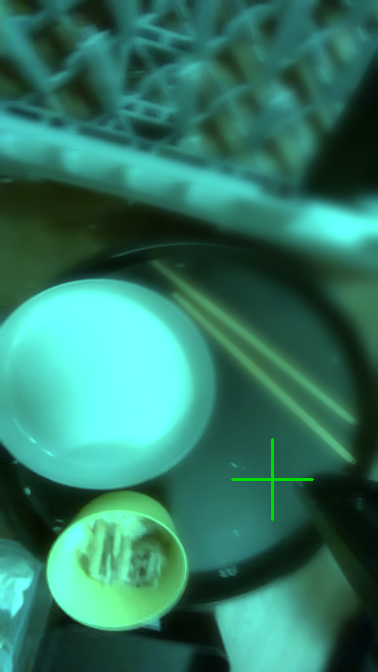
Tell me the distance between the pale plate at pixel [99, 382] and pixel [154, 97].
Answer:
From the pale plate at pixel [99, 382] to pixel [154, 97] it is 0.233 meters.
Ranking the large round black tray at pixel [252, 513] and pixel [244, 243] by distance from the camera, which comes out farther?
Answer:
Seen from the camera, of the large round black tray at pixel [252, 513] and pixel [244, 243] the further one is the large round black tray at pixel [252, 513].
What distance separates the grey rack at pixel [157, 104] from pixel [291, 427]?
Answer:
The straight-line distance between the grey rack at pixel [157, 104] and pixel [291, 427] is 0.301 meters.
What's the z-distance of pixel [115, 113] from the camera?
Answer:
The depth of pixel [115, 113] is 0.256 meters.
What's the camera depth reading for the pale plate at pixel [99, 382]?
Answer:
The z-distance from the camera to the pale plate at pixel [99, 382] is 0.300 meters.
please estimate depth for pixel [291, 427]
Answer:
In this image, the depth of pixel [291, 427] is roughly 0.330 meters.
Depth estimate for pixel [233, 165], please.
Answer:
The estimated depth of pixel [233, 165] from the camera is 0.268 meters.
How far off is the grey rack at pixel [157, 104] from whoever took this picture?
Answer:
The range from the camera to the grey rack at pixel [157, 104] is 0.258 meters.
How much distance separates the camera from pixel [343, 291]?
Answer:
The depth of pixel [343, 291] is 0.311 meters.
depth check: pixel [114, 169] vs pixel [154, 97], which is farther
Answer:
Between pixel [154, 97] and pixel [114, 169], the one that lies farther from the camera is pixel [154, 97].
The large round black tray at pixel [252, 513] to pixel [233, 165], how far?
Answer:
The direct distance between the large round black tray at pixel [252, 513] and pixel [233, 165] works out to 0.325 meters.
